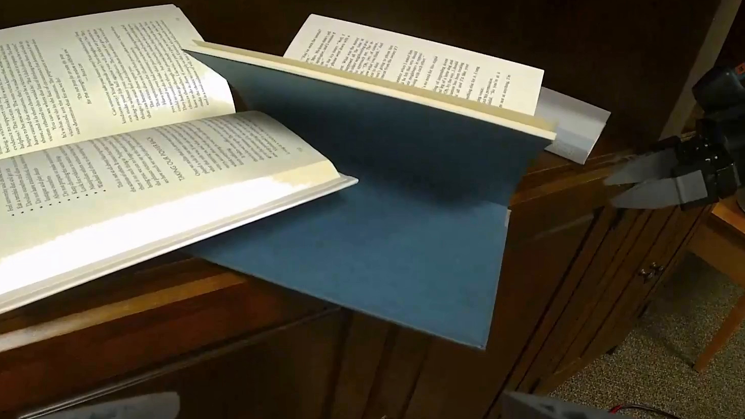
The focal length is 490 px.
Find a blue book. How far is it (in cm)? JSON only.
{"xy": [405, 245], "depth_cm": 35.8}
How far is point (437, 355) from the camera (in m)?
0.62
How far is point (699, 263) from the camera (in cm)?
188.9
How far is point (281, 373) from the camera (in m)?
0.44
